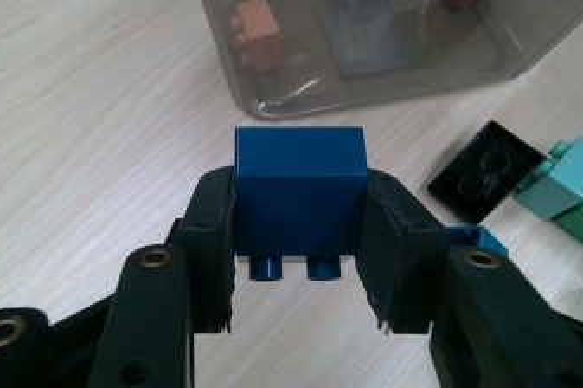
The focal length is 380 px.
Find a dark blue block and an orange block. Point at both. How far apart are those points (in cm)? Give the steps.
Dark blue block: at (300, 187), depth: about 9.4 cm
Orange block: at (258, 30), depth: about 16.2 cm
Difference in the image plane: about 6.8 cm
Depth difference = 16.2 - 9.4 = 6.8 cm
Straight-line distance = sqrt(difference in the image plane^2 + depth difference^2) = sqrt(6.8^2 + 6.8^2) = 9.6 cm
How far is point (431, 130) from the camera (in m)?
0.232
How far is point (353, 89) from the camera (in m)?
0.220
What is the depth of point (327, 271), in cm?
10.4
